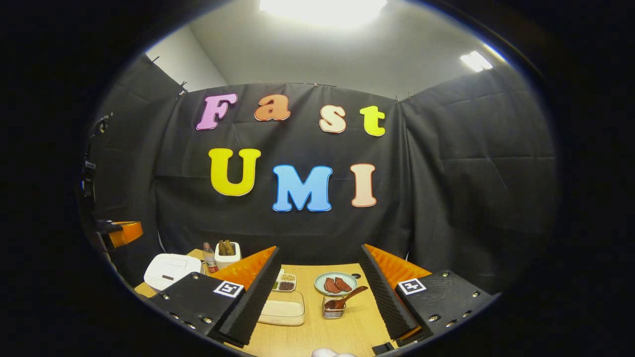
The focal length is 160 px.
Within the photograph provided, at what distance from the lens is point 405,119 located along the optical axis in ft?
3.457

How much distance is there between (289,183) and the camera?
89.4cm

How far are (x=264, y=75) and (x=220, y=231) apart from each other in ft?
8.486

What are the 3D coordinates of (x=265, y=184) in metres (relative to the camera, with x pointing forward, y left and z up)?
(0.864, 0.300, -0.015)

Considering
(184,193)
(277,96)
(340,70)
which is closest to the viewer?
(184,193)

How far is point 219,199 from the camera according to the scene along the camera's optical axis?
792 millimetres

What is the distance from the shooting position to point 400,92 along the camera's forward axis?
44.50 inches

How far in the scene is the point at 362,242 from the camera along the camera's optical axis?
0.917 m

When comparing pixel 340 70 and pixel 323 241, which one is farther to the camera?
pixel 340 70

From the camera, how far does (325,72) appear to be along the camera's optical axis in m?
1.835

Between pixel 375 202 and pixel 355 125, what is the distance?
0.599 metres

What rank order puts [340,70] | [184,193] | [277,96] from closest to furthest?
1. [184,193]
2. [277,96]
3. [340,70]

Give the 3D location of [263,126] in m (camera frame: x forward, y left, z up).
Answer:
(0.879, 0.341, 0.387)

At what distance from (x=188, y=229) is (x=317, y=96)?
1.357 metres

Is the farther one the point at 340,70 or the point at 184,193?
the point at 340,70

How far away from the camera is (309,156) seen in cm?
92.9

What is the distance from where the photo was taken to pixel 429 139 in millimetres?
839

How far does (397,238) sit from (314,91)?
4.254ft

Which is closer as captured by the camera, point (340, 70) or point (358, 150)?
point (358, 150)

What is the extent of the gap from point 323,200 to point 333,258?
425 mm

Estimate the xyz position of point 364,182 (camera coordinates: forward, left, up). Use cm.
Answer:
(96.3, -28.3, -0.2)

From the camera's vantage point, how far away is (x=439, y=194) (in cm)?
76.7

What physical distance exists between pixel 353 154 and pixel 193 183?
1.037m
